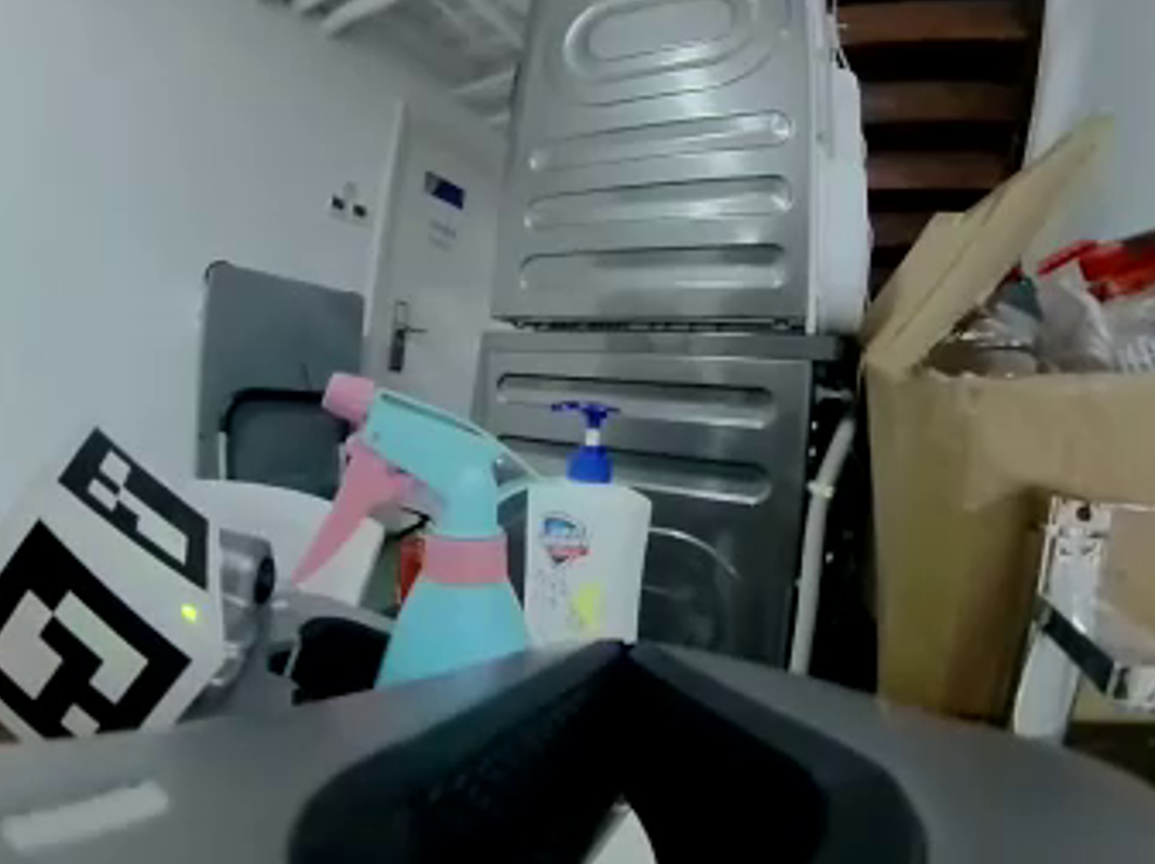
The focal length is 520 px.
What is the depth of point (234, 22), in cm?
137.9
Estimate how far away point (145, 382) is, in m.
1.32
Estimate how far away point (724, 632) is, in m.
0.61
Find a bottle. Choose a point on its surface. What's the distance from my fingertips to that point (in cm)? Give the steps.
Where the fingertips would meet: at (597, 639), depth ≈ 10.7 cm
Bottle: at (587, 536), depth ≈ 32.9 cm
Ahead = object depth - fingertip depth = 32.9 - 10.7 = 22.2 cm
Right of the fingertips ≈ -2.0 cm
Down from the fingertips ≈ 3.9 cm
Distance = sqrt(ahead^2 + right^2 + down^2) = sqrt(22.2^2 + (-2.0)^2 + 3.9^2) = 22.6 cm
